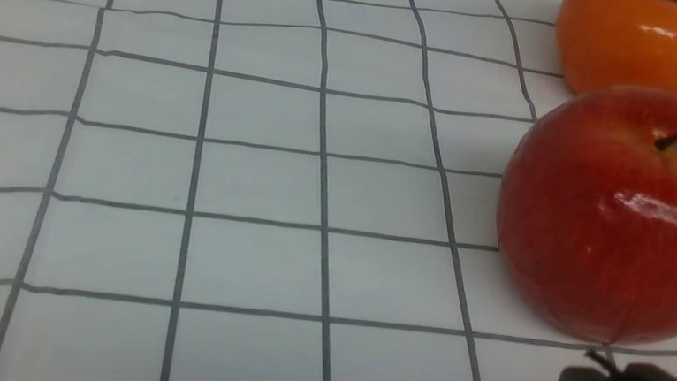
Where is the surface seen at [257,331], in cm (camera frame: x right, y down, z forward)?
(-2.6, 4.5, 25.2)

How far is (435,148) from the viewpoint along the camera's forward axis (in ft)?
1.088

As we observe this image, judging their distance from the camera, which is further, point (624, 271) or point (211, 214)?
point (211, 214)

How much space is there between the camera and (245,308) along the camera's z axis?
0.258 m

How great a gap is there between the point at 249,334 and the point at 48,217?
0.081m

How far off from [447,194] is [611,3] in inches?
4.19

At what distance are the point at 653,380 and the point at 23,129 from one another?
25.0 centimetres

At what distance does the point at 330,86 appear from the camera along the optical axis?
35.6cm

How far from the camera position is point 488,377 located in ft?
0.831

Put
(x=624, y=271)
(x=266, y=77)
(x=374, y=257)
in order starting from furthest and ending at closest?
(x=266, y=77) → (x=374, y=257) → (x=624, y=271)

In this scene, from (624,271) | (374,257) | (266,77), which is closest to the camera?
(624,271)

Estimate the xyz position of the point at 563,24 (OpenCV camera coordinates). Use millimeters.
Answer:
(96, -71, 353)

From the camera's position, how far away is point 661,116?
0.786 ft

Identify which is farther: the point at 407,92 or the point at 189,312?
the point at 407,92

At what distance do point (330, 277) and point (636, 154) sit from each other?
10.2cm

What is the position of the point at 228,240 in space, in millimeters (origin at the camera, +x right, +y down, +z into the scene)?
(-39, 17, 278)

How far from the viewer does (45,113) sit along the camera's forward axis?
305mm

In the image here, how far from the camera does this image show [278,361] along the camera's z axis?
0.804 feet

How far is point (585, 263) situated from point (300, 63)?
18.2cm

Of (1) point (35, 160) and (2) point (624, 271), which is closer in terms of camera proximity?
(2) point (624, 271)

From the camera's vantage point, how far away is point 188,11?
38.2cm

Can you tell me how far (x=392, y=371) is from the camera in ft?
0.822
